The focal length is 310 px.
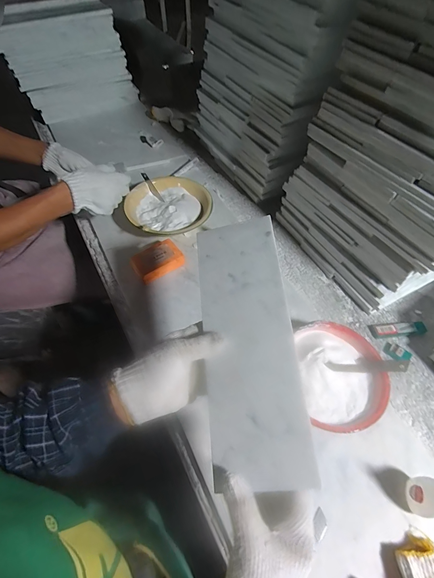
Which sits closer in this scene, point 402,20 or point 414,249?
point 402,20

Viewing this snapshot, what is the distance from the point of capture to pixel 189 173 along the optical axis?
0.81 m

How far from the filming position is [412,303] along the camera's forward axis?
2.035 ft

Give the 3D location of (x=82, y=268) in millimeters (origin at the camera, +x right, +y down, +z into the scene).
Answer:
(-331, -50, 768)

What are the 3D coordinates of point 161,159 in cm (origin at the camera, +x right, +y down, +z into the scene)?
(-15.1, -35.1, 84.6)

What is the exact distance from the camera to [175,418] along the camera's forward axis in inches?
18.51

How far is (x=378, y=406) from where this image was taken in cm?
44.2

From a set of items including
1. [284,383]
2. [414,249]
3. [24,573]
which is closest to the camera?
[24,573]

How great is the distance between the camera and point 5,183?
2.691 ft

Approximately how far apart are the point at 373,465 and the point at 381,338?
0.22 metres

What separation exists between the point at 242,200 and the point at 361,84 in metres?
0.38

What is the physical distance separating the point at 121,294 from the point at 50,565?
17.04 inches

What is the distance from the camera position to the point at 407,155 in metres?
0.44

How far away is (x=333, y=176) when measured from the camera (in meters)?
0.55

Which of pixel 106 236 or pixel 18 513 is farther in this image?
pixel 106 236

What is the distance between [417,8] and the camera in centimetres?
36.8

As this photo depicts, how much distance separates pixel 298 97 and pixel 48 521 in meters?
0.66

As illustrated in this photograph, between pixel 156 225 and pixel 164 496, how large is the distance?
0.51 m

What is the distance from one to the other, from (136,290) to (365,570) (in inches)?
20.71

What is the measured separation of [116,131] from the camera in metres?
0.92

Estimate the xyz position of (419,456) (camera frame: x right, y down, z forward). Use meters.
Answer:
(0.293, 0.243, 0.453)

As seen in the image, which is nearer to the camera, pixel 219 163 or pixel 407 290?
pixel 407 290

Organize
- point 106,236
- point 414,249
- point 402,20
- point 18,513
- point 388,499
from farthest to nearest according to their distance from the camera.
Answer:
point 106,236, point 414,249, point 388,499, point 402,20, point 18,513
